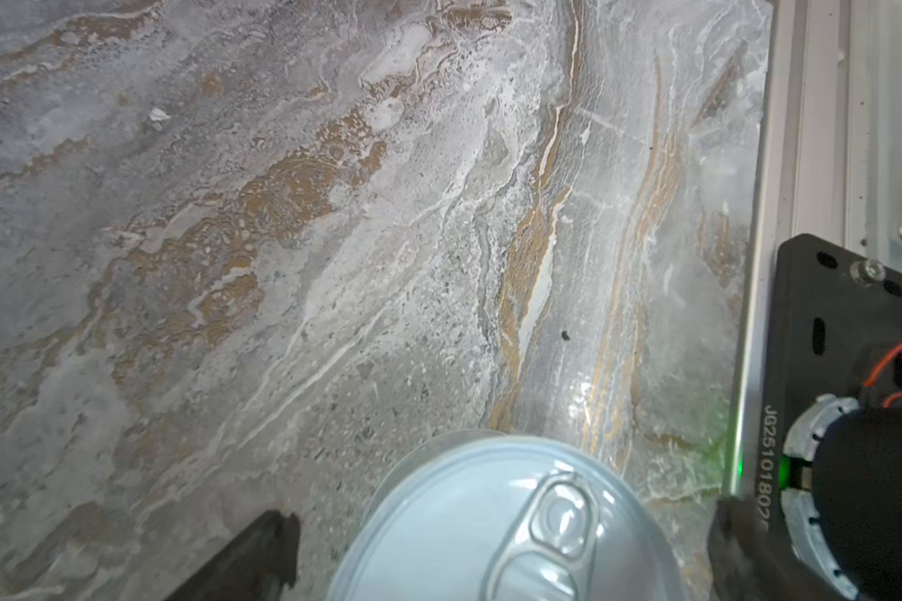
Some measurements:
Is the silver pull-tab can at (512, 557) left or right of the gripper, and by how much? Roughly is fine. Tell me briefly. 4 mm right, approximately.
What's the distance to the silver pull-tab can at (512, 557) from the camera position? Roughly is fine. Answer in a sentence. The camera is 87 mm from the silver pull-tab can at (512, 557).
